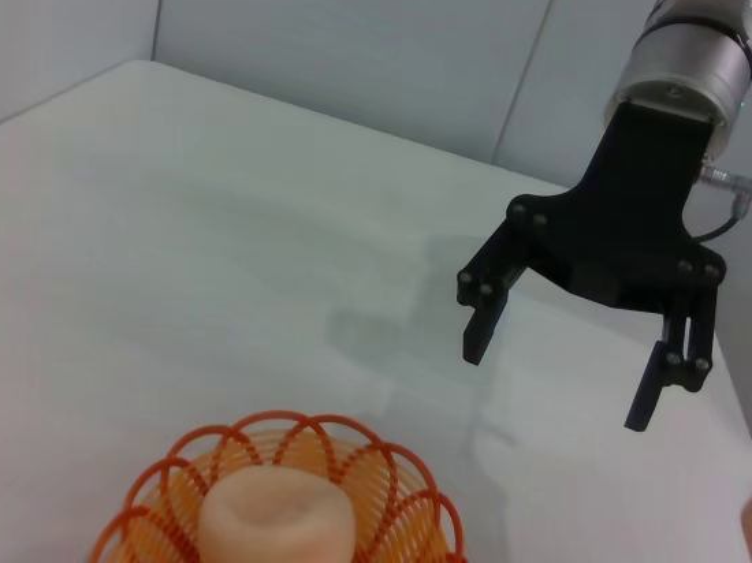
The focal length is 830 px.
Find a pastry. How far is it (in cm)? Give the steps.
Location: (272, 521)
Opposite edges: (200, 513), (353, 513)
Size in the image = 353 - 200 = 153 px
True size: about 6.1 cm
Depth = focal length * true size / size in the image = 830 * 6.1 / 153 = 33.1 cm
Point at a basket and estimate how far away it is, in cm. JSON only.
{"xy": [151, 498], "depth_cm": 32.3}
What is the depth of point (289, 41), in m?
0.870
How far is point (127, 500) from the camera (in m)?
0.310
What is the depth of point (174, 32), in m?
0.893
